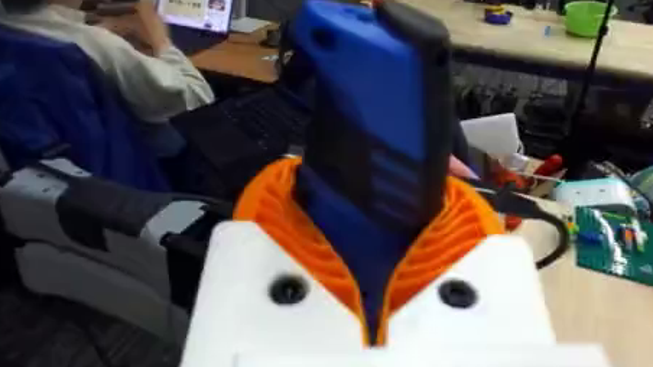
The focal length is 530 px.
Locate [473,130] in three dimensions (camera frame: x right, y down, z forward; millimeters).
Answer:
(336, -121, 1187)

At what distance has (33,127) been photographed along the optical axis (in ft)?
4.230

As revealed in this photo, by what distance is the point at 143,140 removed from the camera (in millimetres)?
1483

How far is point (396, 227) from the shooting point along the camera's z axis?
163 mm

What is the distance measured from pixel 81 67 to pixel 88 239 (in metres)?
0.943

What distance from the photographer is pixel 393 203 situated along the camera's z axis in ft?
0.526

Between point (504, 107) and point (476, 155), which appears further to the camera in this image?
point (504, 107)

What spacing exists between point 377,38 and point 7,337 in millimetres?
2059

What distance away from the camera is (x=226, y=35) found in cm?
189.7

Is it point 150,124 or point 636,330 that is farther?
point 150,124

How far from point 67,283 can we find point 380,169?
0.429 m

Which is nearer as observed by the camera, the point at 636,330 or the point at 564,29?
the point at 636,330

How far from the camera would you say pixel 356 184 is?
0.162 m

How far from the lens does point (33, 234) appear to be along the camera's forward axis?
480 mm

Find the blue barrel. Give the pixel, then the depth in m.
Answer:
(370, 145), 0.155 m

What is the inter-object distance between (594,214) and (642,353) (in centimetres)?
30.0

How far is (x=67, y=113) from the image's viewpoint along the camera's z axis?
1.283m

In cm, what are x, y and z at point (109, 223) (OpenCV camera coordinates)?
(-17.2, 3.1, 43.2)
